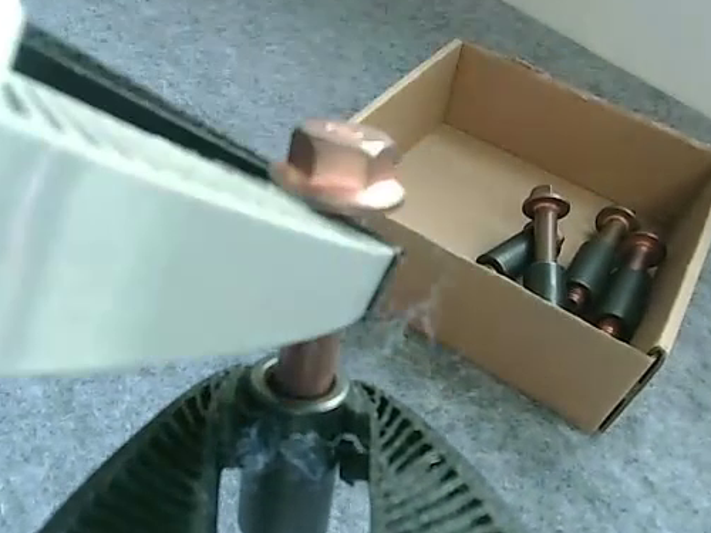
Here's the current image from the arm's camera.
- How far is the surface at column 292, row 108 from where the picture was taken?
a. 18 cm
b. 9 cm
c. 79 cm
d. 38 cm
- d
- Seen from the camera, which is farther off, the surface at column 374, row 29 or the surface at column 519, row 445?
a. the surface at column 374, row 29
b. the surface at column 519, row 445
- a
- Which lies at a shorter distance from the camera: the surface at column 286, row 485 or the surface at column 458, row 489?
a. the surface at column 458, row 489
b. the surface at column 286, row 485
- a
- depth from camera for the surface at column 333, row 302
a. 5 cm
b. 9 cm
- b
